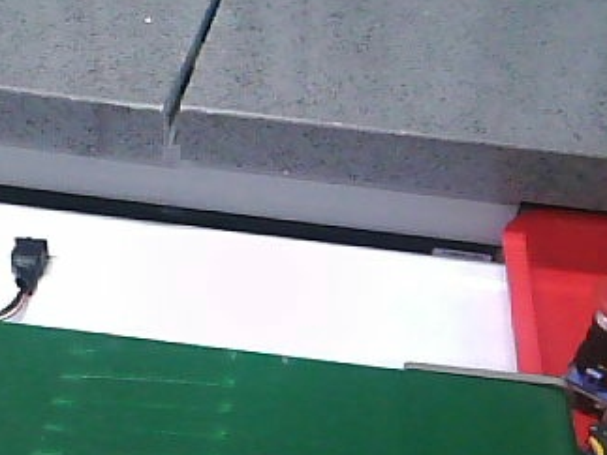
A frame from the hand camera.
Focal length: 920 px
Find the depth of the spot at pixel (333,429).
A) 25.6 cm
B) 63.7 cm
C) 40.4 cm
D) 100.5 cm
C
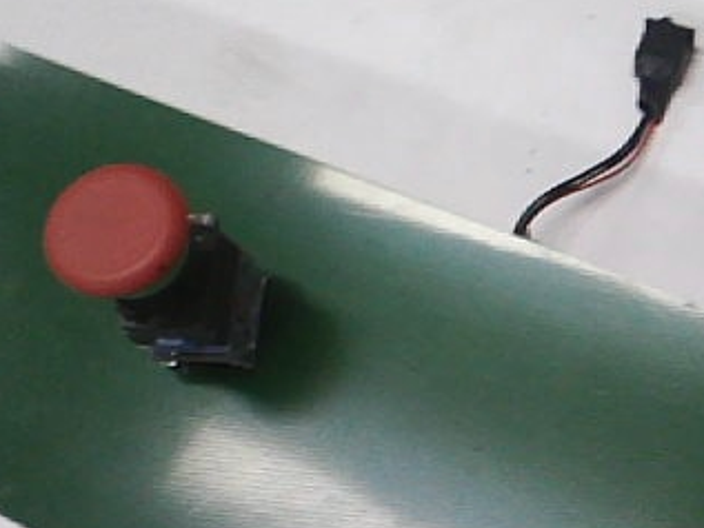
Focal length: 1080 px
Find the depth of the spot at pixel (81,340).
A) 36.0 cm
B) 7.9 cm
C) 76.8 cm
D) 16.9 cm
A
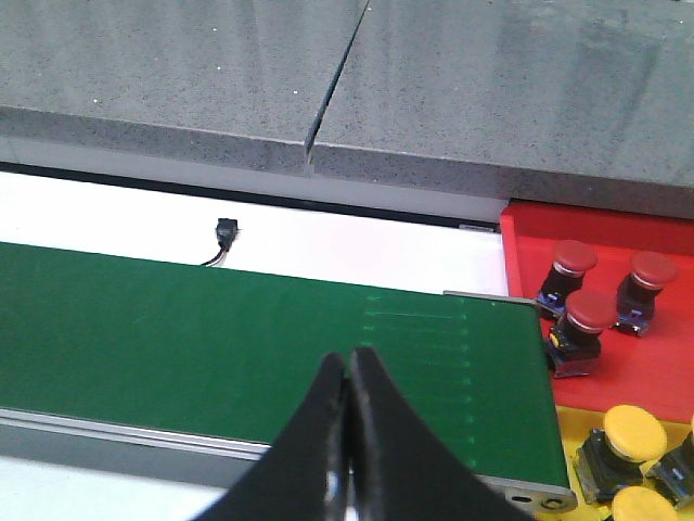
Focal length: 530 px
Find the depth of the spot at pixel (360,272).
A) 84.7 cm
B) 23.2 cm
C) 35.7 cm
D) 55.0 cm
D
